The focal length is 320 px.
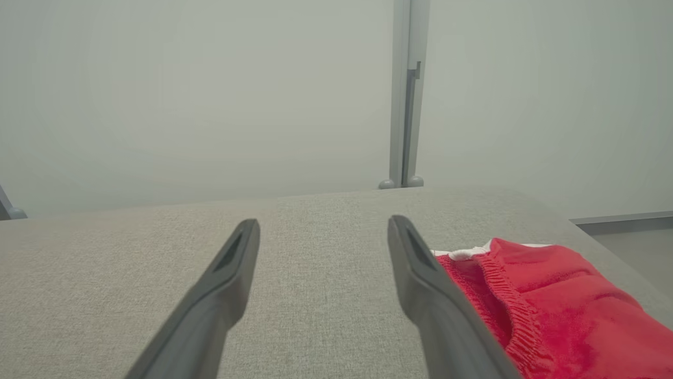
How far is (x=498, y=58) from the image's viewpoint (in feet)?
2.156

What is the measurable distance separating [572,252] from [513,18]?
541 millimetres

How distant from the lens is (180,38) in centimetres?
58.6

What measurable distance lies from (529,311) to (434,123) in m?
0.568

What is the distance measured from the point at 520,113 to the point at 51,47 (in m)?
0.980

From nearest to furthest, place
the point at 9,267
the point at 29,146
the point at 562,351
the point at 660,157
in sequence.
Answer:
1. the point at 562,351
2. the point at 9,267
3. the point at 29,146
4. the point at 660,157

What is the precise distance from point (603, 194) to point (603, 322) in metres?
0.811

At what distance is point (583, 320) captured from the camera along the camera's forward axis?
8.83 inches

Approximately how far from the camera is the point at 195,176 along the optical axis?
0.741 m

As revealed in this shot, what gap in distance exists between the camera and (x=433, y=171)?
0.792 meters

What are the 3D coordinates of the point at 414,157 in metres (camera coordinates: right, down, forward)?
(0.182, -0.076, 0.763)

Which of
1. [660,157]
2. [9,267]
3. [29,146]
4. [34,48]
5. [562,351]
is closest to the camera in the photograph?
[562,351]

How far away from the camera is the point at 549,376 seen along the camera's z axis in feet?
0.623

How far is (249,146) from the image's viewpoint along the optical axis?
71.5 centimetres

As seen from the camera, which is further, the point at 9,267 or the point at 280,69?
the point at 280,69

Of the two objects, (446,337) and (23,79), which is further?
(23,79)

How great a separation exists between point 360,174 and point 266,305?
53.6 centimetres

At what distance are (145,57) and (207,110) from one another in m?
0.153

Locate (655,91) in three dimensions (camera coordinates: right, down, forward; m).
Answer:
(0.703, -0.215, 0.706)

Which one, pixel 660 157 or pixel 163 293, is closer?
pixel 163 293

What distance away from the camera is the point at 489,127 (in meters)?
0.736

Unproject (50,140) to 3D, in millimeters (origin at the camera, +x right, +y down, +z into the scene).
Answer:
(-638, -108, 666)

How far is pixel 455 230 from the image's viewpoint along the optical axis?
0.352 meters
